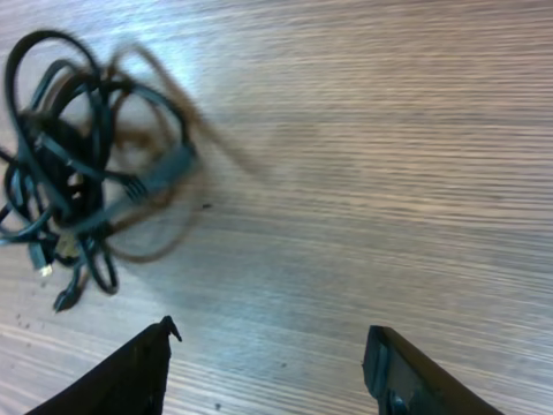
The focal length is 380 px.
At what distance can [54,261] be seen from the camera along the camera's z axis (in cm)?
28.2

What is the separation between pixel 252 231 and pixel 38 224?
0.482 ft

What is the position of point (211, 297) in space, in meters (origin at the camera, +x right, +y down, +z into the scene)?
(-0.046, 0.063, 0.261)

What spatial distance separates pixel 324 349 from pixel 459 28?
19.6cm

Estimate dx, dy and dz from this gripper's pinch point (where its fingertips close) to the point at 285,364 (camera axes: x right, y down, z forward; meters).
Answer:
(0.007, 0.073, 0.161)

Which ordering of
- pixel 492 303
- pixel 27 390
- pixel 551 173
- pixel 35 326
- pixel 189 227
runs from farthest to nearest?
pixel 27 390 → pixel 35 326 → pixel 189 227 → pixel 492 303 → pixel 551 173

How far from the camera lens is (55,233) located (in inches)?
10.47

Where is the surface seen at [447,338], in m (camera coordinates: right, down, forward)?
(0.098, 0.075, 0.213)

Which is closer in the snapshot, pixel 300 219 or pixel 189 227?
pixel 300 219

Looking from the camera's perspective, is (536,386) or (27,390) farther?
(27,390)

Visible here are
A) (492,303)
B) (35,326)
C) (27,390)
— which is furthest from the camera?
(27,390)

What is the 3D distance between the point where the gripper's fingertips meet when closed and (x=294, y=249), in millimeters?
136

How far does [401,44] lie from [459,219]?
9.3 cm

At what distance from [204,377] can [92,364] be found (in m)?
0.11

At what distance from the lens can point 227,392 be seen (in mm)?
281

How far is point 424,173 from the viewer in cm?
19.4

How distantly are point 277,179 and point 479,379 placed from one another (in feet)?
0.54

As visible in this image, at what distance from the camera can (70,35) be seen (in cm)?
24.1

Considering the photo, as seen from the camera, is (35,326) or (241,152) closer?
(241,152)

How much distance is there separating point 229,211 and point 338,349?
11.2cm

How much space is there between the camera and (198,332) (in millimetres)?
274

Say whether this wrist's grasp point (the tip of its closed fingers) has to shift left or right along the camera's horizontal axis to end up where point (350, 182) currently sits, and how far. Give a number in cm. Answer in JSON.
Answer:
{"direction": "right", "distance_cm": 4.2}

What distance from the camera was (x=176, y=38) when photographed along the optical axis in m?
0.22

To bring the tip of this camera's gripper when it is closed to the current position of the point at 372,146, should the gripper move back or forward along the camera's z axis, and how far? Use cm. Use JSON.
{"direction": "forward", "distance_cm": 10.4}

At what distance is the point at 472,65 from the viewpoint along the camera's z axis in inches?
6.85

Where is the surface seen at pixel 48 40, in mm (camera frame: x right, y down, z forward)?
(-154, -113, 249)

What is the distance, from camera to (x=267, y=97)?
0.21 m
